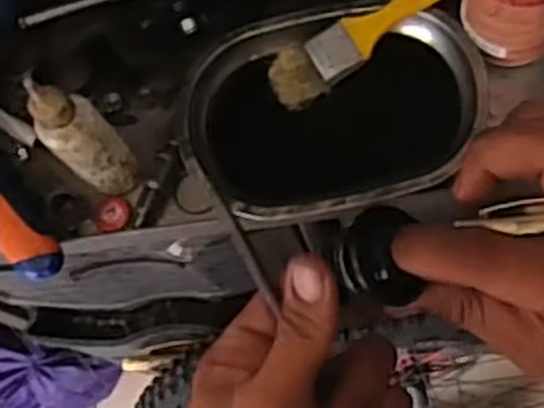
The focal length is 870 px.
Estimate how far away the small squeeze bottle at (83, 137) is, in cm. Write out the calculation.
Endpoints: (24, 80), (136, 192)
Actual size ≈ 10.5 cm
Apparent size = √((136 − 24)² + (192 − 80)²) = 158 px
Depth = focal length × actual size ÷ apparent size = 870 × 10.5 ÷ 158 = 57.8 cm
